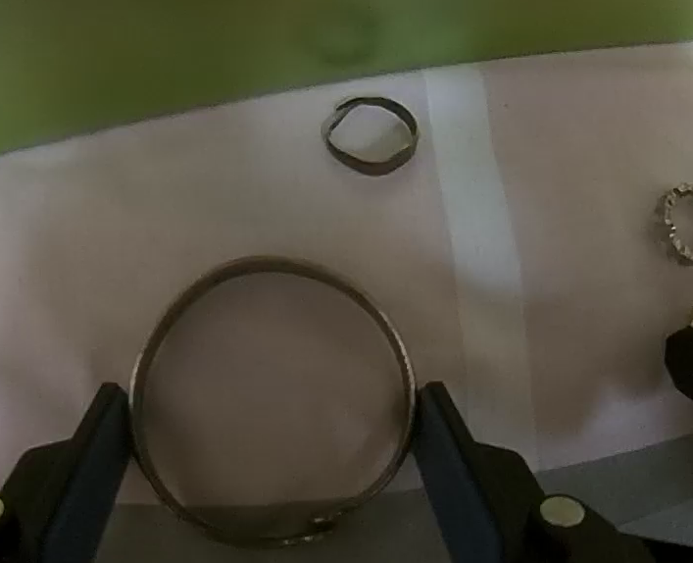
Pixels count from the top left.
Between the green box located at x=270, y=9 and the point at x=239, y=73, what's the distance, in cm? approx. 2.2 cm
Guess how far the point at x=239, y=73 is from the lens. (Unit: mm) approx. 127 mm
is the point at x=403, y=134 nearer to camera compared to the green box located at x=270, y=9 nope
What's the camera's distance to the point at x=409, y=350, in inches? approx. 5.1 in
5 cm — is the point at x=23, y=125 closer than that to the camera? nope
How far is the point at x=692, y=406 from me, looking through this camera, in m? approx. 0.133 m
